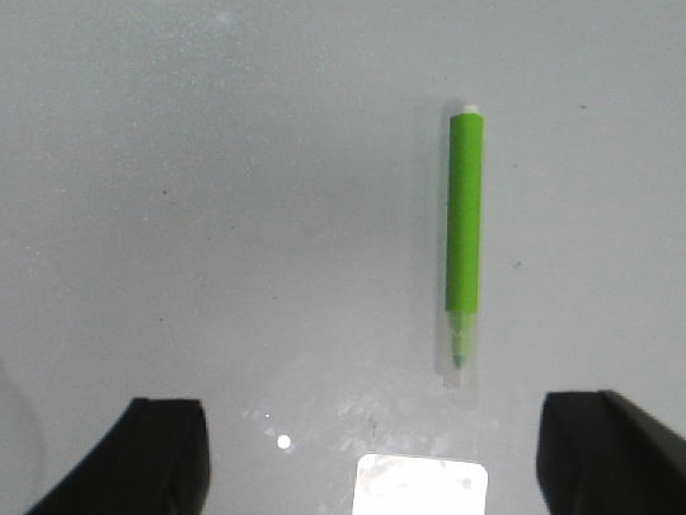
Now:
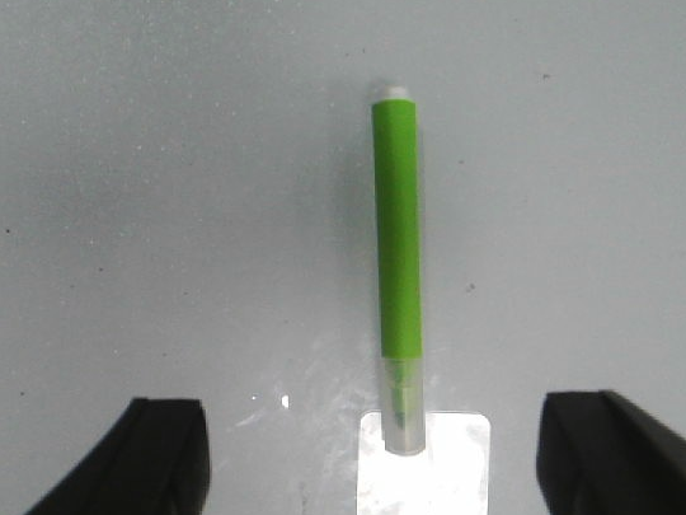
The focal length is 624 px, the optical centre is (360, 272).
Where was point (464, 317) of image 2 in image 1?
[510, 290]
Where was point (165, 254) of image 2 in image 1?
[280, 221]
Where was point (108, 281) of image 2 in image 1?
[235, 238]
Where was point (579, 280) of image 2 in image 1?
[604, 268]
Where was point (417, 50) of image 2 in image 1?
[486, 80]
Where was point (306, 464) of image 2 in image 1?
[377, 398]
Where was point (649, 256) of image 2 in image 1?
[661, 253]
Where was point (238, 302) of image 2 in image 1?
[333, 263]
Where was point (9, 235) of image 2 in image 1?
[163, 197]
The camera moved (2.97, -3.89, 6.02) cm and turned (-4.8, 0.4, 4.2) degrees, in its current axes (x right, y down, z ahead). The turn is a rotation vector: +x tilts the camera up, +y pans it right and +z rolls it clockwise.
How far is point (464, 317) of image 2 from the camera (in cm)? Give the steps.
In image 1: (510, 290)
Lens distortion: small
With the camera's turn undone = (510, 290) rotated by (4.8, -0.4, -4.2) degrees = (505, 227)
Shift in y = 227 - 317 = -90 px
Pixels from centre = 227 - 272 = -45 px
Depth = (focal length · move down - pixels from centre · move ahead) / shift = (624 · (-3.89) - (-45) · 6.02) / (-90) = (-2427.36 - (-270.9)) / (-90) = -2156.46 / (-90) = 24.0 cm
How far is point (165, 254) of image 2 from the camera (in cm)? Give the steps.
In image 1: (280, 221)
Lens distortion: small
With the camera's turn undone = (280, 221) rotated by (4.8, -0.4, -4.2) degrees = (269, 174)
Shift in x = 269 - 165 = 104 px
Pixels from centre = 269 - 360 = -91 px
Depth = (focal length · move right - pixels from centre · move ahead) / shift = (624 · 2.97 - (-91) · 6.02) / 104 = (1853.28 - (-547.82)) / 104 = 2401.1 / 104 = 23.1 cm
